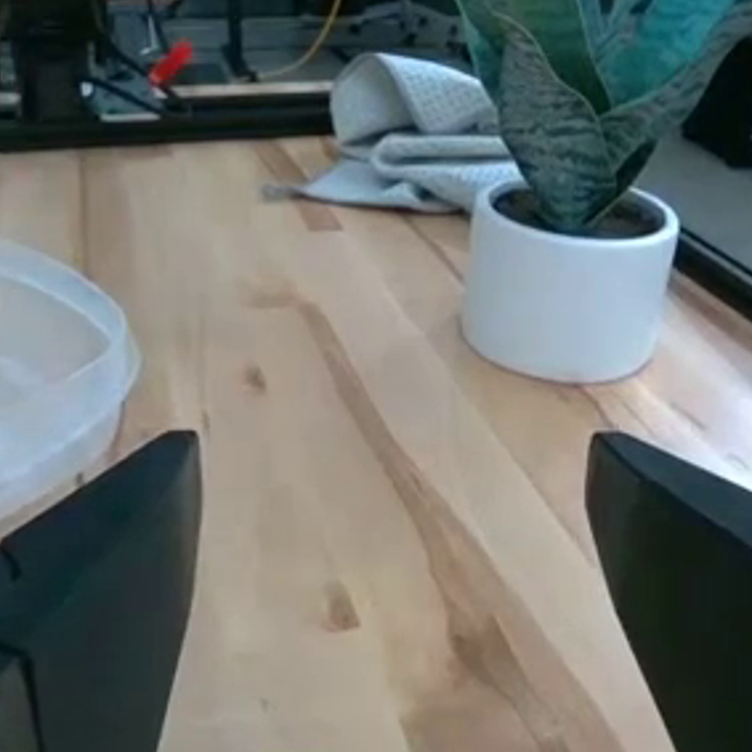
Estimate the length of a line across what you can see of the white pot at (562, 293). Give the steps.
Physical span ≈ 9.3 cm
Edge pixels: (469, 273), (665, 293)
Apparent span = sqrt((665 - 469)^2 + (293 - 273)^2) = 197 px
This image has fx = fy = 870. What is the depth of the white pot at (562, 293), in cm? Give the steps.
Distance = focal length * physical span / apparent span = 870 * 9.3 / 197 = 41.1 cm
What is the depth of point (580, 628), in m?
0.286
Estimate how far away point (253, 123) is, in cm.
74.4
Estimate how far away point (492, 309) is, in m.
0.424
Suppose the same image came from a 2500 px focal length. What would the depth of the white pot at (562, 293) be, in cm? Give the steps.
Distance = focal length * physical span / apparent span = 2500 * 9.3 / 197 = 118.0 cm
